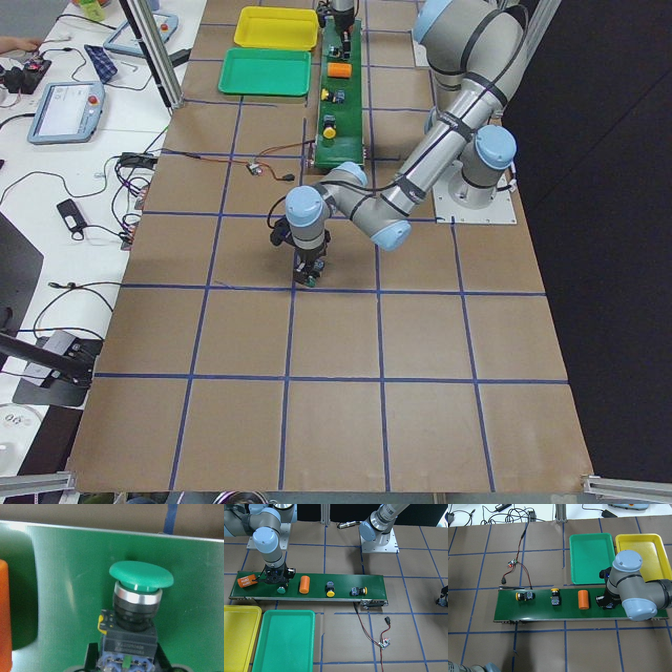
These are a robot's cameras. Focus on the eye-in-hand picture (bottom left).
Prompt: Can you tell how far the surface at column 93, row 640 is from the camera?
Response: Close to 16.6 centimetres.

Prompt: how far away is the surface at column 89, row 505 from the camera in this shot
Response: It's 20.1 centimetres away.

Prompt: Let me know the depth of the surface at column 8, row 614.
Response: 14.6 centimetres, roughly.

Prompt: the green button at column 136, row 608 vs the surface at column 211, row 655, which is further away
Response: The more distant is the surface at column 211, row 655.

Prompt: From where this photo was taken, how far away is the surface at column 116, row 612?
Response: That's 13.7 centimetres.

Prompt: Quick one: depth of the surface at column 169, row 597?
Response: Estimated at 15.7 centimetres.

